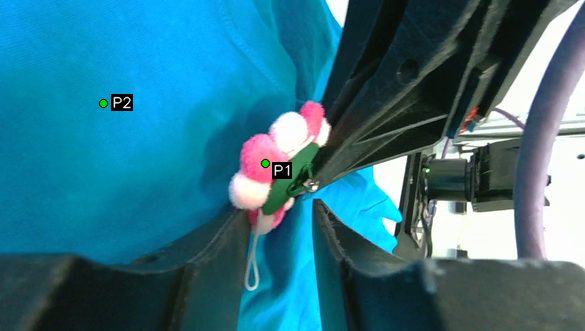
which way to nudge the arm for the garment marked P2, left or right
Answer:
From what I can see, left.
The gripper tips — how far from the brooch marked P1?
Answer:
Close to 42 mm.
